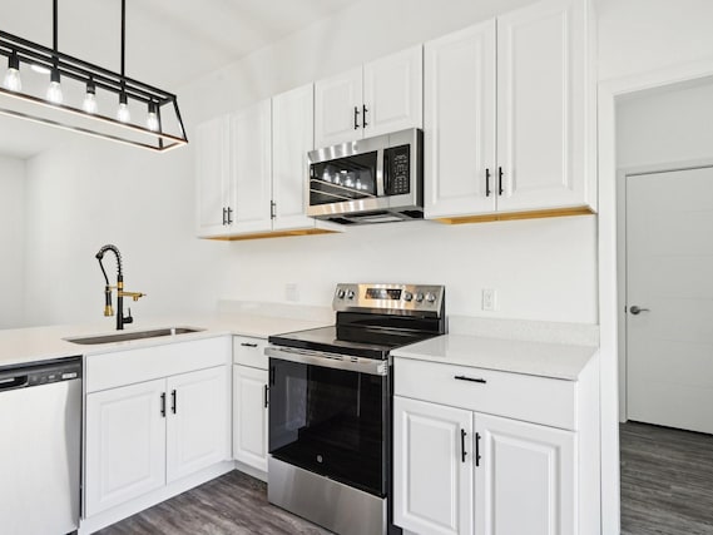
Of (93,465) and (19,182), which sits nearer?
(93,465)

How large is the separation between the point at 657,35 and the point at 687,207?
1958 millimetres

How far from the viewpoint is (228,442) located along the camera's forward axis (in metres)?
2.55

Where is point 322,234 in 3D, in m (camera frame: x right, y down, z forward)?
(-0.23, -0.22, 2.95)

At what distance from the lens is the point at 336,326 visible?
8.55ft

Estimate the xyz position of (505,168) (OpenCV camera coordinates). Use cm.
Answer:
(64, -43, 186)

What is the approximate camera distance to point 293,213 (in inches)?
104

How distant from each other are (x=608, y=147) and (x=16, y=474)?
2.82 meters

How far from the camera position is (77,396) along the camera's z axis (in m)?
1.95

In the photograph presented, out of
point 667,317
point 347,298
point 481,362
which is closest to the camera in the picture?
point 481,362

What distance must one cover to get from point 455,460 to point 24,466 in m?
1.73

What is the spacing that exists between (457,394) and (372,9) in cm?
237

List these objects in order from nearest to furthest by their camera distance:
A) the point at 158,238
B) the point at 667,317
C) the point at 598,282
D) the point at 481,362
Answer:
the point at 481,362 → the point at 598,282 → the point at 667,317 → the point at 158,238

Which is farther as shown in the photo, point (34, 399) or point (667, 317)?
point (667, 317)

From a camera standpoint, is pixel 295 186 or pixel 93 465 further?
pixel 295 186

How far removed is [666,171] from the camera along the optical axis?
10.8 ft

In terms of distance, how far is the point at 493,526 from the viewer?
5.24 ft

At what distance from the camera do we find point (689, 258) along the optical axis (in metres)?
3.25

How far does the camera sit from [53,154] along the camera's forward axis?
5.74m

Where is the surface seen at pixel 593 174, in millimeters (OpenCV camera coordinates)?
(973, -381, 1757)

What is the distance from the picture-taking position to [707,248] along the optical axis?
10.4 ft

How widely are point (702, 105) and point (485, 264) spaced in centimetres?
232

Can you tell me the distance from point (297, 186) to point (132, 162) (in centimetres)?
261
